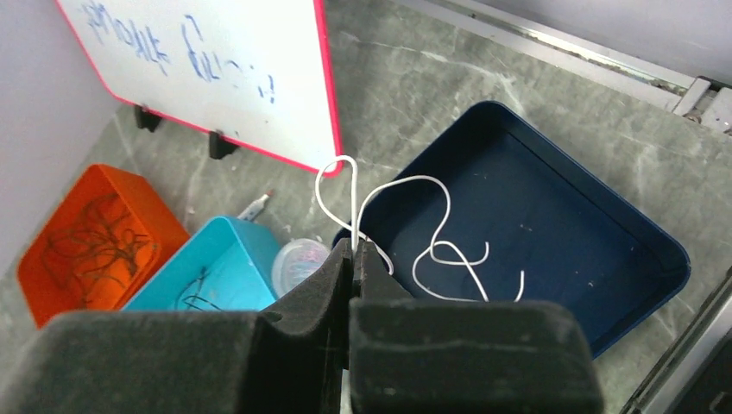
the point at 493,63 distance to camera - 35.8 centimeters.
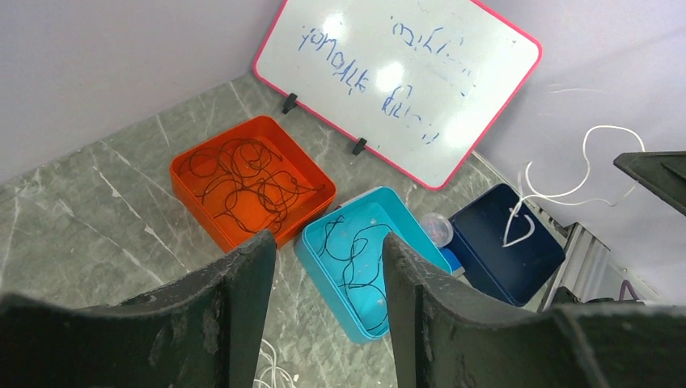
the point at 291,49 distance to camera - 62.1 centimeters.
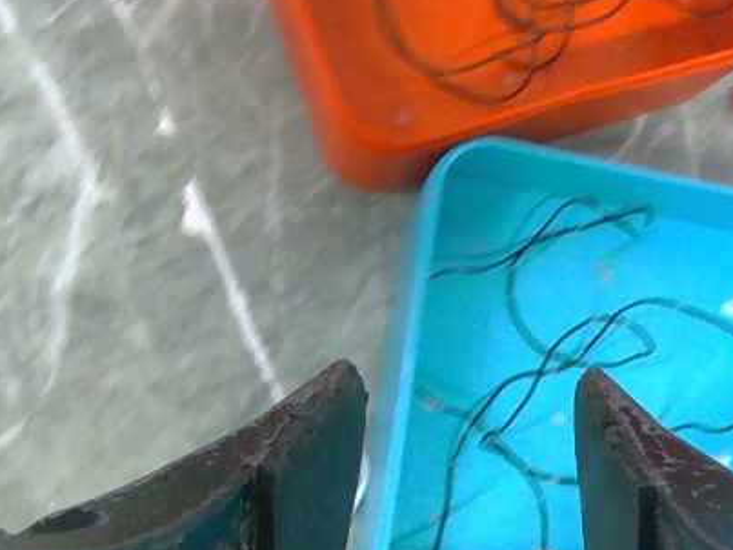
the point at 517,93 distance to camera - 32.1 centimeters.
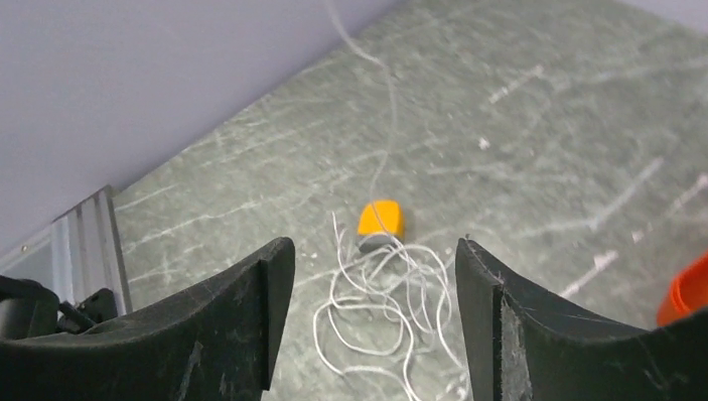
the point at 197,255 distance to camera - 53.8 centimeters.
